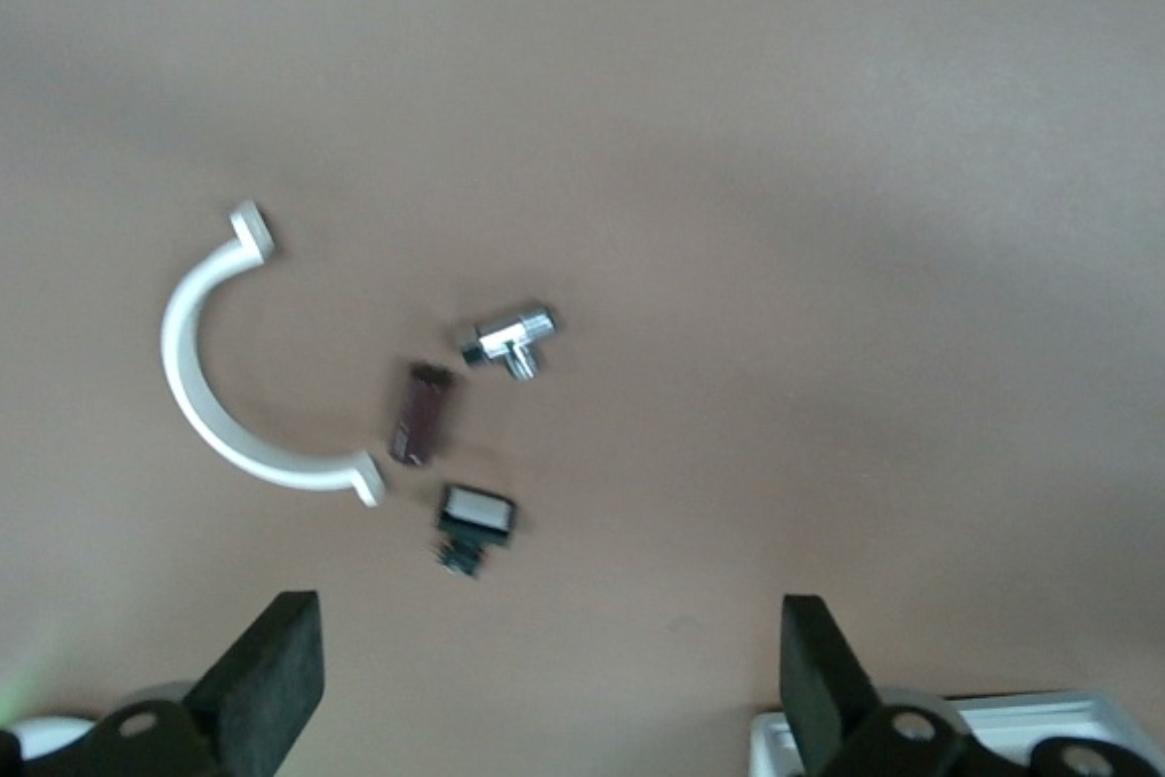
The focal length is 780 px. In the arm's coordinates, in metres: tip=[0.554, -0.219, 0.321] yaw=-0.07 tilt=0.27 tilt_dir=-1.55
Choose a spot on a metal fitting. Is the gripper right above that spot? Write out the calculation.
Metal fitting: at (514, 339)
Spot straight below the gripper: (566, 252)
Offset right in the picture ≈ -0.034 m
Offset up in the picture ≈ -0.048 m
Picture right, in the arm's axes = (cos(yaw), sin(yaw)) = (cos(-0.07), sin(-0.07)) = (0.998, -0.070)
Picture up, in the arm's axes = (-sin(yaw), cos(yaw)) = (0.070, 0.998)
Move = offset right * picture right + offset up * picture up = -0.034 * (0.998, -0.070) + (-0.048) * (0.070, 0.998) = (-0.037, -0.046) m
New position = tip + move = (0.554, -0.219) + (-0.037, -0.046) = (0.517, -0.265) m
Distance to move = sqrt((-0.037)^2 + (-0.046)^2) = 0.059 m
Lined up (within 0.02 m)? 0.059 >= 0.02, so no
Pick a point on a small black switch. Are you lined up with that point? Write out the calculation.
Small black switch: at (479, 520)
Spot straight below the gripper: (566, 252)
Offset right in the picture ≈ -0.064 m
Offset up in the picture ≈ -0.173 m
Picture right, in the arm's axes = (cos(yaw), sin(yaw)) = (cos(-0.07), sin(-0.07)) = (0.998, -0.070)
Picture up, in the arm's axes = (-sin(yaw), cos(yaw)) = (0.070, 0.998)
Move = offset right * picture right + offset up * picture up = -0.064 * (0.998, -0.070) + (-0.173) * (0.070, 0.998) = (-0.076, -0.168) m
New position = tip + move = (0.554, -0.219) + (-0.076, -0.168) = (0.478, -0.387) m
Distance to move = sqrt((-0.076)^2 + (-0.168)^2) = 0.184 m
Lined up (within 0.02 m)? 0.184 >= 0.02, so no
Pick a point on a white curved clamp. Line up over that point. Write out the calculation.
White curved clamp: at (190, 381)
Spot straight below the gripper: (566, 252)
Offset right in the picture ≈ -0.239 m
Offset up in the picture ≈ -0.072 m
Picture right, in the arm's axes = (cos(yaw), sin(yaw)) = (cos(-0.07), sin(-0.07)) = (0.998, -0.070)
Picture up, in the arm's axes = (-sin(yaw), cos(yaw)) = (0.070, 0.998)
Move = offset right * picture right + offset up * picture up = -0.239 * (0.998, -0.070) + (-0.072) * (0.070, 0.998) = (-0.244, -0.055) m
New position = tip + move = (0.554, -0.219) + (-0.244, -0.055) = (0.310, -0.274) m
Distance to move = sqrt((-0.244)^2 + (-0.055)^2) = 0.250 m
Lined up already (within 0.02 m)? 0.250 >= 0.02, so no
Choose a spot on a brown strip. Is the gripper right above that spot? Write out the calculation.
Brown strip: at (419, 413)
Spot straight below the gripper: (566, 252)
Offset right in the picture ≈ -0.097 m
Offset up in the picture ≈ -0.097 m
Picture right, in the arm's axes = (cos(yaw), sin(yaw)) = (cos(-0.07), sin(-0.07)) = (0.998, -0.070)
Picture up, in the arm's axes = (-sin(yaw), cos(yaw)) = (0.070, 0.998)
Move = offset right * picture right + offset up * picture up = -0.097 * (0.998, -0.070) + (-0.097) * (0.070, 0.998) = (-0.104, -0.090) m
New position = tip + move = (0.554, -0.219) + (-0.104, -0.090) = (0.450, -0.309) m
Distance to move = sqrt((-0.104)^2 + (-0.090)^2) = 0.138 m
Lined up (within 0.02 m)? 0.138 >= 0.02, so no
